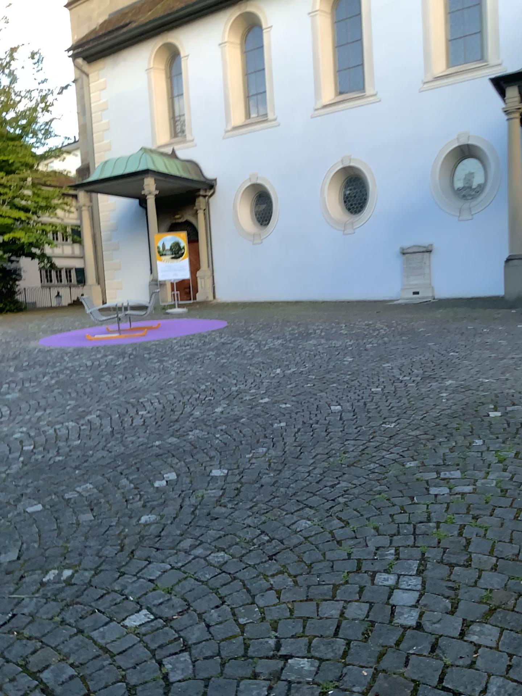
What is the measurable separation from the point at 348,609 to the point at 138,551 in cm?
104

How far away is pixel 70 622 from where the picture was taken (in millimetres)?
2107

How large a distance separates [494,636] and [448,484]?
1.18 m

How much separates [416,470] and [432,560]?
0.97 m

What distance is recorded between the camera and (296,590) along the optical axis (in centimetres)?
214

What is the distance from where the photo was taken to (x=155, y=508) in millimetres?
3057

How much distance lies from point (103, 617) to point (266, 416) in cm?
267

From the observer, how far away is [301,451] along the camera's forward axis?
3738 mm

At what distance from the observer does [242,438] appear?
4172 mm

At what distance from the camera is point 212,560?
2443mm

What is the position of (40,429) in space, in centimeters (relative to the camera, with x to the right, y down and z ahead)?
(-182, 74, 480)

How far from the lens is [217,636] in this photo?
1937 mm

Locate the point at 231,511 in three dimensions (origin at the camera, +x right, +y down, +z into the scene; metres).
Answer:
(-0.15, 0.87, 2.93)

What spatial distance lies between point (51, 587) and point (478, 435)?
101 inches

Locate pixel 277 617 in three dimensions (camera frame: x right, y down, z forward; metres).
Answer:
(0.06, 0.96, 2.00)

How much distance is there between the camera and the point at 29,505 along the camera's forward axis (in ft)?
10.6

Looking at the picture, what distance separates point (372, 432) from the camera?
3.95m
